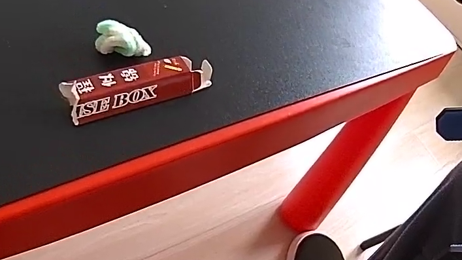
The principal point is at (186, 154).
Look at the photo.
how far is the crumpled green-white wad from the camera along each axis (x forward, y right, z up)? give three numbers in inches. (9.9, -1.8, 3.1)
